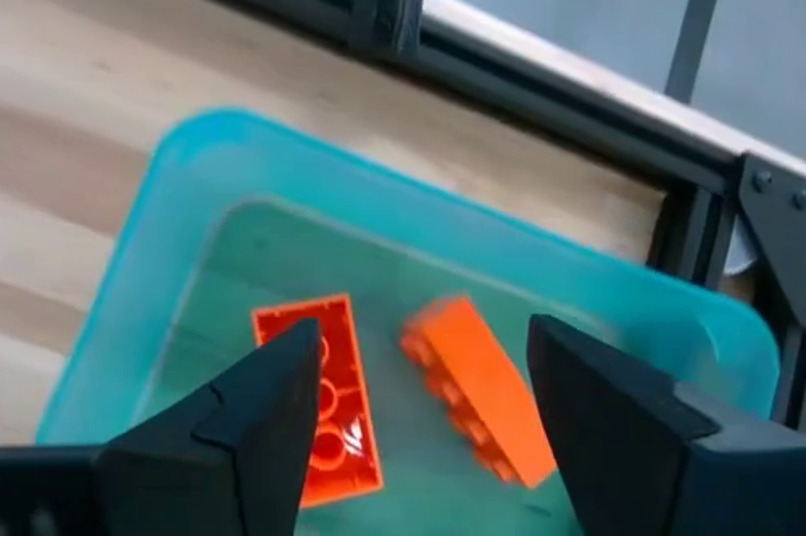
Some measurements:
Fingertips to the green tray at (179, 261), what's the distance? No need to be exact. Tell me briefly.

The gap between the jaw tips and the green tray at (179, 261) is about 11 centimetres.

